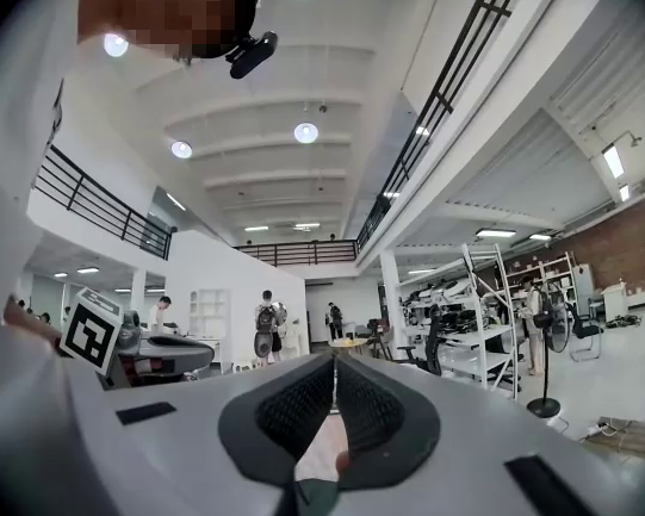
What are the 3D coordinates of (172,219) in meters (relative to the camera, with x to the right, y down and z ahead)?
(-6.263, -1.627, 6.333)

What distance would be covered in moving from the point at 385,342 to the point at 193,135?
764.6 centimetres

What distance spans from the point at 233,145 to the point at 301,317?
18.421 ft

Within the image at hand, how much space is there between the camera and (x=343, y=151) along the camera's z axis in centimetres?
573.2

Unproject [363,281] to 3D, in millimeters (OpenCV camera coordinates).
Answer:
(1594, 941, 6938)

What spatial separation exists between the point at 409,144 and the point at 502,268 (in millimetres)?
2353

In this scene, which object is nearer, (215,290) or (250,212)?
(215,290)

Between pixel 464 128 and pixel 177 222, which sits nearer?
pixel 464 128

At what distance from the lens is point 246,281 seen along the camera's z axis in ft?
14.275

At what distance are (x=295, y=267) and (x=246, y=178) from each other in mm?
3900

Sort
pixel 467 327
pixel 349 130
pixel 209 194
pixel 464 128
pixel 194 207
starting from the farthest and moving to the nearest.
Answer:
pixel 209 194, pixel 194 207, pixel 349 130, pixel 467 327, pixel 464 128

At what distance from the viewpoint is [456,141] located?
4.483ft

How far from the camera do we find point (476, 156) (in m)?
1.210

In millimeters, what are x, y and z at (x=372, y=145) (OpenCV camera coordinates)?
(1259, -2931, 4175)

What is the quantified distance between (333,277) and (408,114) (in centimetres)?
552.2

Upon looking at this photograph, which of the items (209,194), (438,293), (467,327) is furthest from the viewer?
(209,194)

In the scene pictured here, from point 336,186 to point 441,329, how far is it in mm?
6522

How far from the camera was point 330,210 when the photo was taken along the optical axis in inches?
339.76

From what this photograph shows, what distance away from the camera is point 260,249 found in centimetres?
629.7

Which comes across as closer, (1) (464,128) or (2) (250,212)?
(1) (464,128)

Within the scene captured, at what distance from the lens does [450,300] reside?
5.885 ft

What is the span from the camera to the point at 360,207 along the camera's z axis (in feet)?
27.137

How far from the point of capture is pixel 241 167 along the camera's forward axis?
603.5cm
